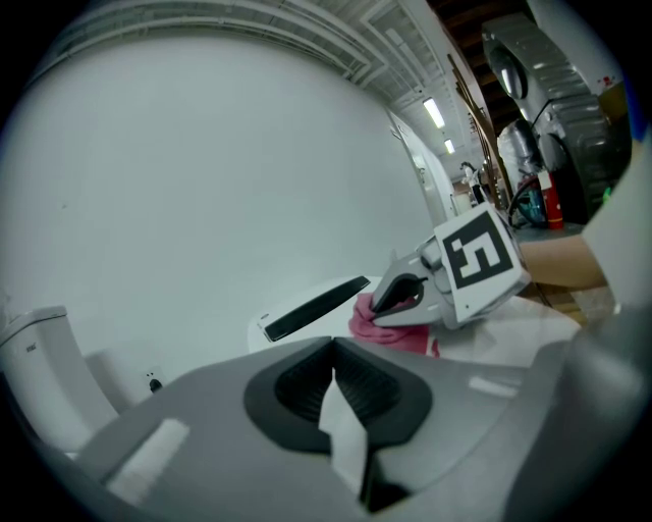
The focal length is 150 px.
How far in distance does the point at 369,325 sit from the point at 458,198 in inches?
211.59

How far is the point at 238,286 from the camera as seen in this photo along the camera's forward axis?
16.87 inches

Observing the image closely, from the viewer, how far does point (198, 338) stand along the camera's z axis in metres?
0.33

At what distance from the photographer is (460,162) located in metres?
3.68

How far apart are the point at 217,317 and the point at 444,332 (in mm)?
539

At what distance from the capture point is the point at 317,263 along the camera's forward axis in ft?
2.00

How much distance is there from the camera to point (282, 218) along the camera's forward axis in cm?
54.5

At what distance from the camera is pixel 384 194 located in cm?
103.7

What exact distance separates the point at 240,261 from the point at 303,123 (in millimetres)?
797

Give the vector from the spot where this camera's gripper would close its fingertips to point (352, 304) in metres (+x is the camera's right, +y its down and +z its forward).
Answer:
(0.044, 0.047, 0.225)

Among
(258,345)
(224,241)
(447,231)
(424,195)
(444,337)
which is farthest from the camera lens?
(424,195)

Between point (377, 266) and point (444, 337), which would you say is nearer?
point (444, 337)

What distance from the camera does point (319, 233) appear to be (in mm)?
634

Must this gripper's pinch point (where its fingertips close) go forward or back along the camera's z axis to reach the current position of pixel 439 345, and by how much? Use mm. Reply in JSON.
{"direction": "forward", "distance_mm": 53}

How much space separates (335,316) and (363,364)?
9.28 inches

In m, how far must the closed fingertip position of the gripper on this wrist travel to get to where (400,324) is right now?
0.10

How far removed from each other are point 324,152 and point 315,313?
2.656 feet

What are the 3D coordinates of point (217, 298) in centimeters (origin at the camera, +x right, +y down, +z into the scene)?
(-33.2, 11.4, 38.9)

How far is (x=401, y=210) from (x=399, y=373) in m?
1.33

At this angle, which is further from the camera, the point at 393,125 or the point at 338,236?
the point at 393,125

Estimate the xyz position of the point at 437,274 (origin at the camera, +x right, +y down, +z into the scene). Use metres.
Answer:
(0.113, 0.016, 0.142)

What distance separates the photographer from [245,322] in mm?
423

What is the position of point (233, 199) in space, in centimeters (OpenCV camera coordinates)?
(-32.3, -20.3, 44.8)

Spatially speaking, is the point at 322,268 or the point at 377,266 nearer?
the point at 322,268

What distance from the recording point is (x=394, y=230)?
103.3 centimetres

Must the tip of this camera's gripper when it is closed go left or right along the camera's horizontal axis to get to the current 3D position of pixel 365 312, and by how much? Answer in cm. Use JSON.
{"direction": "right", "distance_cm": 4.2}

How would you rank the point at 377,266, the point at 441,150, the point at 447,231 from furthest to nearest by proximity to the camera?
the point at 441,150, the point at 377,266, the point at 447,231
